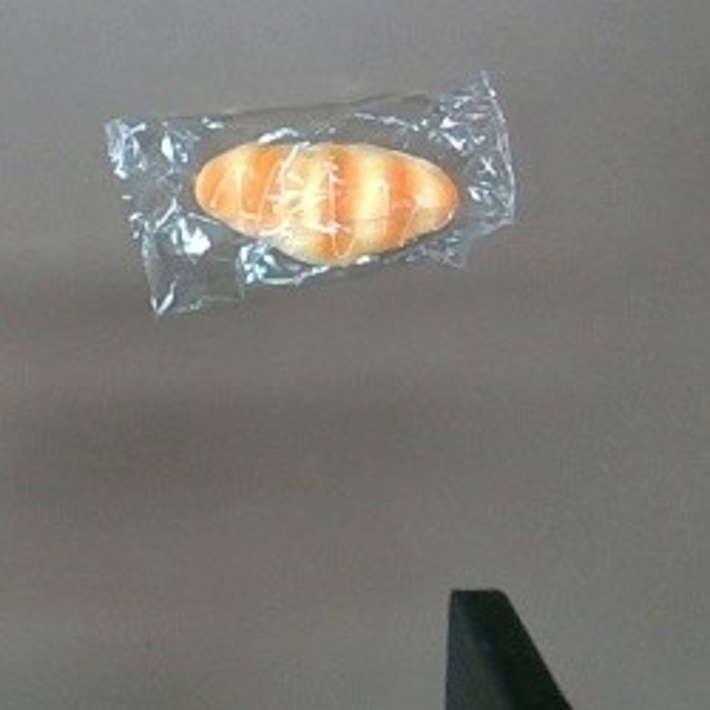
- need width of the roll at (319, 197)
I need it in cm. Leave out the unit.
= 6.2
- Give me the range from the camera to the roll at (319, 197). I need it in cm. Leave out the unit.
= 53.8
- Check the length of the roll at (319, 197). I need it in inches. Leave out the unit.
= 5.1
